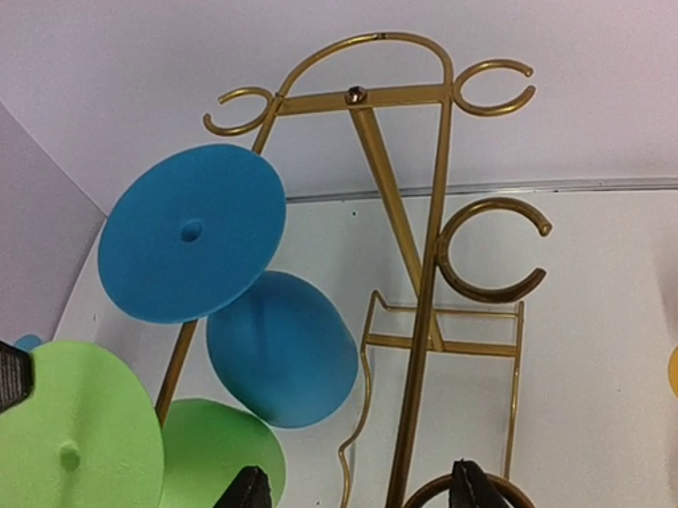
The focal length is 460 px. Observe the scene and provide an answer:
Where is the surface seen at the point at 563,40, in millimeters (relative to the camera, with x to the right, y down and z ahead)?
(218, -211, 377)

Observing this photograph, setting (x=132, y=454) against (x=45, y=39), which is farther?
(x=45, y=39)

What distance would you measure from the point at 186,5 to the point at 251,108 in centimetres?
15.2

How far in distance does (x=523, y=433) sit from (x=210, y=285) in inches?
14.15

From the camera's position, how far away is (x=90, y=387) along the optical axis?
124mm

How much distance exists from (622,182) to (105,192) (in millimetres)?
804

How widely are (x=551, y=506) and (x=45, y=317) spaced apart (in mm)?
758

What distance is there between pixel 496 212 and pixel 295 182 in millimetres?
278

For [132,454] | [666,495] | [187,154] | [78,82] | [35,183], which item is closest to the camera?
[132,454]

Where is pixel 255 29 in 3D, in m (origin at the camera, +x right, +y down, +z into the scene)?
(-0.090, -0.235, 0.435)

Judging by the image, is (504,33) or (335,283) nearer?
(504,33)

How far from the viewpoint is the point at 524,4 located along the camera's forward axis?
35.7cm

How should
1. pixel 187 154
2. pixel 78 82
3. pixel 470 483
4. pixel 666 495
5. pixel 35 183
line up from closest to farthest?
pixel 470 483
pixel 187 154
pixel 666 495
pixel 78 82
pixel 35 183

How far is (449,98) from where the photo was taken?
0.173m

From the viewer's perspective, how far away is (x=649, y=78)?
0.382 meters

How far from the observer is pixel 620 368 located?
0.379 metres

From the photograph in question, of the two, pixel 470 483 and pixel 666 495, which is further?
pixel 666 495

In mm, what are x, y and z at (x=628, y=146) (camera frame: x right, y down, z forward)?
(348, -131, 465)

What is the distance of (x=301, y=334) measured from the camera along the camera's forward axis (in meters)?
0.210

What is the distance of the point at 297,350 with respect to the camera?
0.209m

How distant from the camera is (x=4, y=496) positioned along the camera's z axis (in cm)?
10.5

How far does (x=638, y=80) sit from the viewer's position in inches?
15.24

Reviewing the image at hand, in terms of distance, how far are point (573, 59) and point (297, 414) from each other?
1.367 feet
